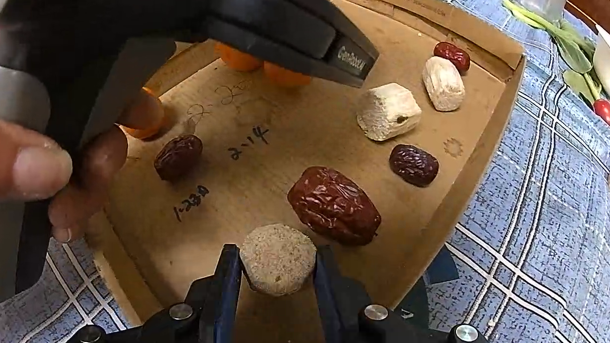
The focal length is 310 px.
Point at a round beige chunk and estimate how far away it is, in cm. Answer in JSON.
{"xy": [276, 253], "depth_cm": 10.7}
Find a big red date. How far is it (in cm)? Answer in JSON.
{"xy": [323, 197], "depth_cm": 13.0}
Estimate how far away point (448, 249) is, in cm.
13.6
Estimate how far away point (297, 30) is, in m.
0.066
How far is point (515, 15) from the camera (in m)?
0.273
